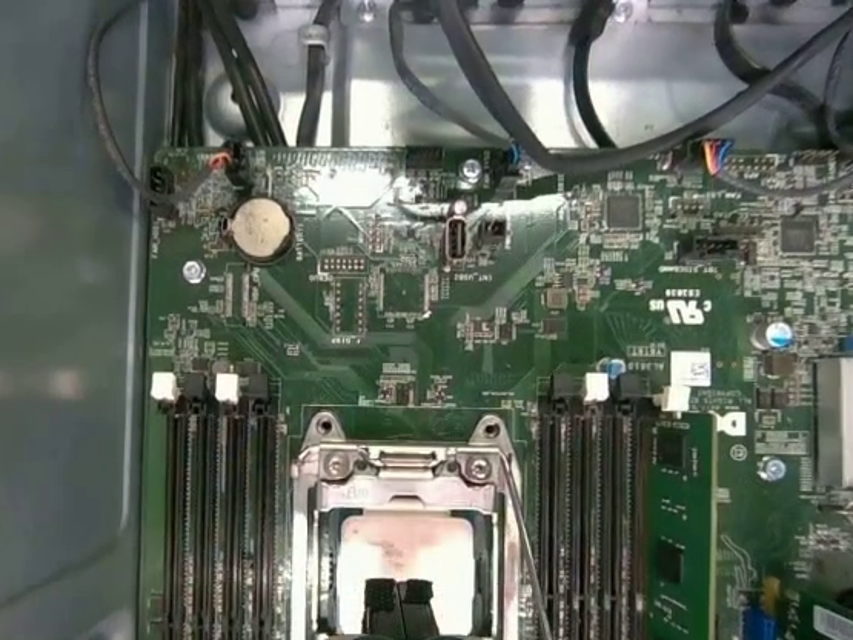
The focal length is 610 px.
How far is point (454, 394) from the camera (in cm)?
20.5
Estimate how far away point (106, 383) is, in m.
0.19
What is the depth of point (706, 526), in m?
0.17
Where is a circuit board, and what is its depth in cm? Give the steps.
Position in the image: (640, 316)
Edge pixels: (147, 417), (814, 437)
Size in the image = √((814 − 147)² + (437 − 417)²) = 667 px
True size ≈ 22.3 cm
Depth = focal length × true size / size in the image = 610 × 22.3 / 667 = 20.4 cm
